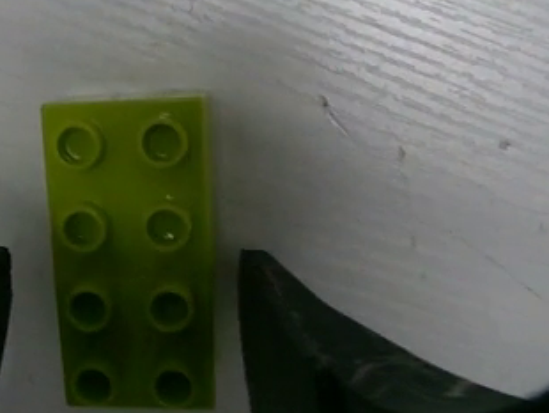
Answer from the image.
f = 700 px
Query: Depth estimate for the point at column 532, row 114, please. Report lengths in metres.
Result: around 0.150 m
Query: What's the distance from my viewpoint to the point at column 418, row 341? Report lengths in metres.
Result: around 0.161 m
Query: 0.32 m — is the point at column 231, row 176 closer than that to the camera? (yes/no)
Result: yes
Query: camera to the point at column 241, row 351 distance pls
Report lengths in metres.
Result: around 0.161 m
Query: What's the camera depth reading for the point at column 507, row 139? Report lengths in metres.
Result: around 0.151 m
